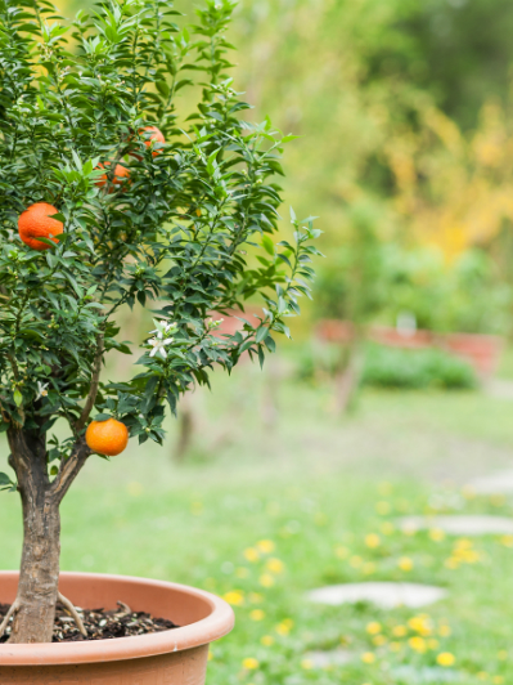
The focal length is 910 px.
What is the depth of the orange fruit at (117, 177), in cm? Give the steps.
Edges: (95, 182), (127, 182)
Actual span ≈ 6.2 cm
Apparent span = 127 − 95 = 32 px
Distance = focal length × actual span / apparent span = 910 × 6.2 / 32 = 176.3 cm
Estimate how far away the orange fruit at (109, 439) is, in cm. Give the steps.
Edges: (85, 436), (128, 436)
Actual span ≈ 8.0 cm
Apparent span = 128 − 85 = 43 px
Distance = focal length × actual span / apparent span = 910 × 8.0 / 43 = 169.3 cm
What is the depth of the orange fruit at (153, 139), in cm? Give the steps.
Edges: (153, 126), (153, 156)
Actual span ≈ 6.0 cm
Apparent span = 156 − 126 = 30 px
Distance = focal length × actual span / apparent span = 910 × 6.0 / 30 = 182.0 cm
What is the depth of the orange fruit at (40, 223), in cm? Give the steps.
Edges: (40, 202), (40, 250)
Actual span ≈ 8.6 cm
Apparent span = 250 − 202 = 48 px
Distance = focal length × actual span / apparent span = 910 × 8.6 / 48 = 163.0 cm
